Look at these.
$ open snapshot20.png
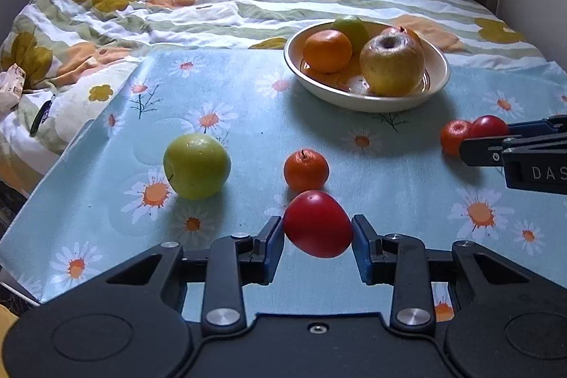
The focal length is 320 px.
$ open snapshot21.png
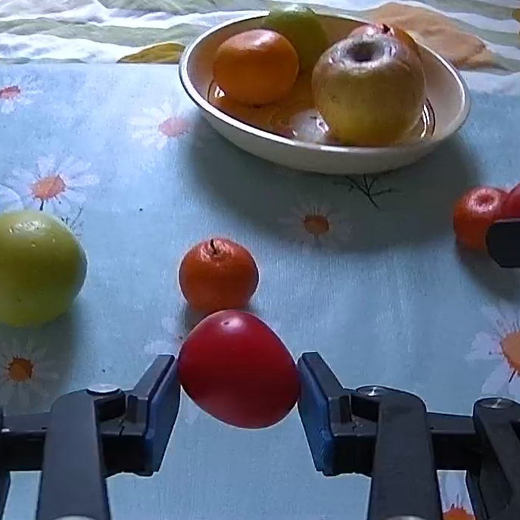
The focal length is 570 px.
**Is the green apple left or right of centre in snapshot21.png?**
left

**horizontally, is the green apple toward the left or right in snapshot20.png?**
left

